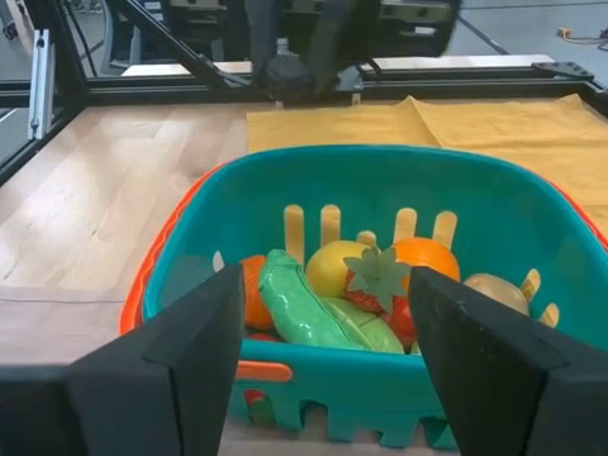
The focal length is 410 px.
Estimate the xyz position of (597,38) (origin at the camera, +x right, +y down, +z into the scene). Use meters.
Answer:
(2.205, -1.428, 3.185)

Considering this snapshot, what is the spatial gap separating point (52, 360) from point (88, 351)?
2.1cm

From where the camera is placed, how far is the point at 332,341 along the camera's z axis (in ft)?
0.65

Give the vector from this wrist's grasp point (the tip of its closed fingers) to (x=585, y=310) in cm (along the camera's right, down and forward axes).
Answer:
(13.4, 2.3, 10.1)

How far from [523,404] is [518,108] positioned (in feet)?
1.86

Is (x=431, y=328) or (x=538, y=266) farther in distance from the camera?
(x=538, y=266)

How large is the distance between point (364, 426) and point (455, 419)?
0.376ft

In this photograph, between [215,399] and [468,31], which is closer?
[215,399]

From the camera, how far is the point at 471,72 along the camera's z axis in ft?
2.00

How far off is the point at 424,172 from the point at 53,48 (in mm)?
518

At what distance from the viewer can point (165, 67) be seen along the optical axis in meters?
0.64

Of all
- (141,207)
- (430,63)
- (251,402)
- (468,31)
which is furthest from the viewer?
(468,31)

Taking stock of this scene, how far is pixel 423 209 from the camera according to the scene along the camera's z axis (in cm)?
28.2

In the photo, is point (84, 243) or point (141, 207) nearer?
point (84, 243)

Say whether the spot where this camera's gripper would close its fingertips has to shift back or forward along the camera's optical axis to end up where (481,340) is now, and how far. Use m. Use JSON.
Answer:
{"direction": "back", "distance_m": 0.034}

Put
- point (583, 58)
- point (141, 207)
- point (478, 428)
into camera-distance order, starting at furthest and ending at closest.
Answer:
point (583, 58) → point (141, 207) → point (478, 428)

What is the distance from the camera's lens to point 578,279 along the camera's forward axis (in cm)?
21.6

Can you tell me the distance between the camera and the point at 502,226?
0.27 meters

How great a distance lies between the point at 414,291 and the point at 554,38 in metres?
3.92

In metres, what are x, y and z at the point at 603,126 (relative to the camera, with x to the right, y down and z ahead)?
(0.356, -0.122, 0.505)

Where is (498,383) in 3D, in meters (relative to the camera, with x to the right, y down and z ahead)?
(0.033, 0.027, 0.072)

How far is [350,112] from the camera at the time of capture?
547 mm

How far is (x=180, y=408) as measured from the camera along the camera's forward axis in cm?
6.5

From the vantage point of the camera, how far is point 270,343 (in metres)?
0.15

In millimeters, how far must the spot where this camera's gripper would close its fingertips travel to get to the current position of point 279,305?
117

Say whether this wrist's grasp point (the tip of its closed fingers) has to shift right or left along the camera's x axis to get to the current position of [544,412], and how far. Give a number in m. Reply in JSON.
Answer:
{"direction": "right", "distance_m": 0.029}

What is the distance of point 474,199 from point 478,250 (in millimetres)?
35
